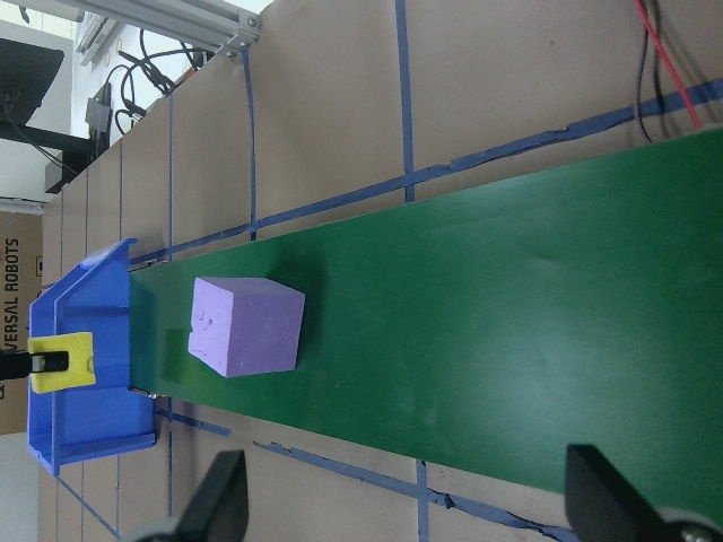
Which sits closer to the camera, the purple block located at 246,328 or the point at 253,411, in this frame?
the purple block located at 246,328
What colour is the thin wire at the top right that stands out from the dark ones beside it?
Red
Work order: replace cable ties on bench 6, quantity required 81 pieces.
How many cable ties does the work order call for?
The work order calls for 81 pieces.
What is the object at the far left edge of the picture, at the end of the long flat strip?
A blue plastic bin
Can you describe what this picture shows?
A wrist or gripper camera looks down on a tabletop marked with a grid of tape, where a foam-like block rests on a long green surface beside a blue plastic bin.
